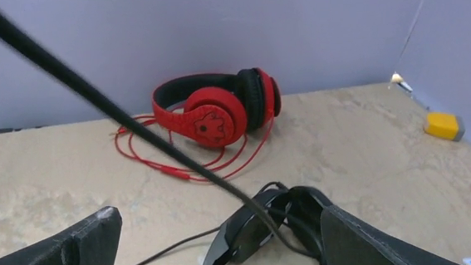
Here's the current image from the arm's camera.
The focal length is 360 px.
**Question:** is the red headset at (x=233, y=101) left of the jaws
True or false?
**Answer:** False

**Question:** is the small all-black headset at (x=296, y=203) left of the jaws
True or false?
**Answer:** False

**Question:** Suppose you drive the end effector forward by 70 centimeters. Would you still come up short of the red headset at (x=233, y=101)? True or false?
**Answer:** False

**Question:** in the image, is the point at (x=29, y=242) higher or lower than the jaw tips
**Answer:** Lower

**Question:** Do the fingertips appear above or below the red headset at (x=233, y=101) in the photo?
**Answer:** Below

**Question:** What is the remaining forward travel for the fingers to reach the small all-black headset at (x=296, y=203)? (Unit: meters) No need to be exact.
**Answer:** 0.12 meters

